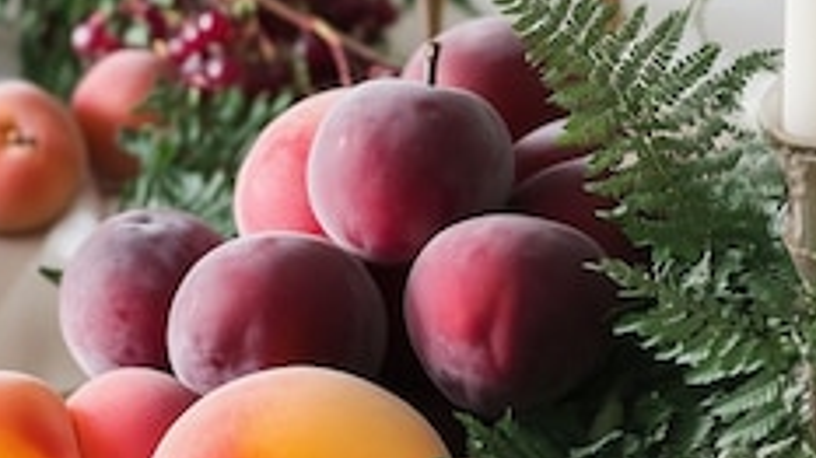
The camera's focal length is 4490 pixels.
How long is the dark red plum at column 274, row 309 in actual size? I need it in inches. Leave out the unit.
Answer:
1.9
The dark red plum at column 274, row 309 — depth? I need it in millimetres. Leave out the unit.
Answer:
982
